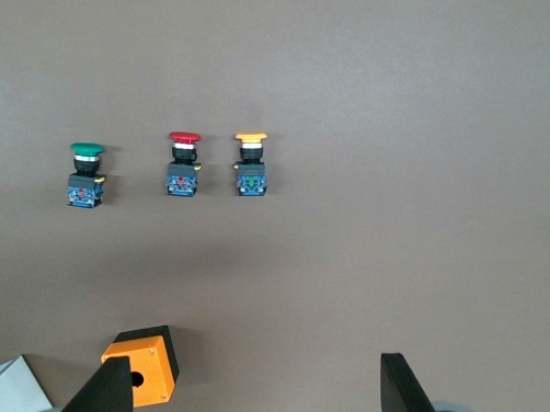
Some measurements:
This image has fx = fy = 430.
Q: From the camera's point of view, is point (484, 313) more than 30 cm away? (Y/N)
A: Y
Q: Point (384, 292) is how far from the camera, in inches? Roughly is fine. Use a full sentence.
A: The z-distance from the camera to point (384, 292) is 23 in.
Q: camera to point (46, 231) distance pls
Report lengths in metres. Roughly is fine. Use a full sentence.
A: Seen from the camera, point (46, 231) lies at a depth of 0.57 m.
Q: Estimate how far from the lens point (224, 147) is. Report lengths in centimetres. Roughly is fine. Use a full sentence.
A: The distance between the lens and point (224, 147) is 55 cm.
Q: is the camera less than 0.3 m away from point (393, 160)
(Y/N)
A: N
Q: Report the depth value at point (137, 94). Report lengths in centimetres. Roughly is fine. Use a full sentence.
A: The estimated depth of point (137, 94) from the camera is 53 cm.
